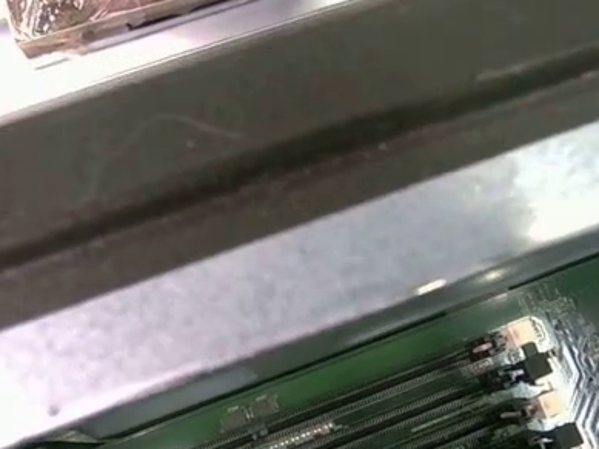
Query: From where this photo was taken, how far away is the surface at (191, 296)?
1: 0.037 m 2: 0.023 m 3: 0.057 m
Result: 1: 0.037 m
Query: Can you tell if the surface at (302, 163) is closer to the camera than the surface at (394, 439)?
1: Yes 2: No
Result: 1: Yes
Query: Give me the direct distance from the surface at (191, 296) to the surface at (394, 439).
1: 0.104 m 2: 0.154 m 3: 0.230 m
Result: 2: 0.154 m
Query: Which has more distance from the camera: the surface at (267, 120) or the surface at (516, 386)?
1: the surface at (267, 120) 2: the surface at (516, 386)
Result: 2: the surface at (516, 386)
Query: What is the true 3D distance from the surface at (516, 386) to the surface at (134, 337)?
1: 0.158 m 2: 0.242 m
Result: 1: 0.158 m
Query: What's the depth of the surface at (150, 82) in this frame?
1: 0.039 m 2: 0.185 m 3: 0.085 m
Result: 1: 0.039 m
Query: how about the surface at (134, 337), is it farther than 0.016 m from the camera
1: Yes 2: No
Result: 1: Yes
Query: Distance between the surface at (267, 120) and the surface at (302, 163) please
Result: 0.003 m
